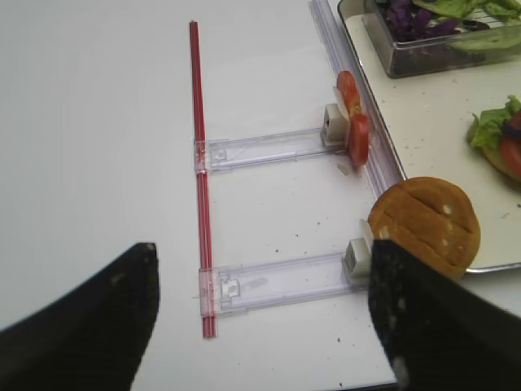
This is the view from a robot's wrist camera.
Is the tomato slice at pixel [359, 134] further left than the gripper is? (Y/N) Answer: N.
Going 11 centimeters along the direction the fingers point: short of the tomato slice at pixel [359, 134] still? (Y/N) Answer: Y.
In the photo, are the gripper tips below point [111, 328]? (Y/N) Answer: N.
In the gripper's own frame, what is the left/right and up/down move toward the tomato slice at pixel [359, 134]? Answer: Right by 8.6 centimeters / down by 2.2 centimeters.
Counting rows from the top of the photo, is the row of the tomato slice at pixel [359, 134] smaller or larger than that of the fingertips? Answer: Smaller.
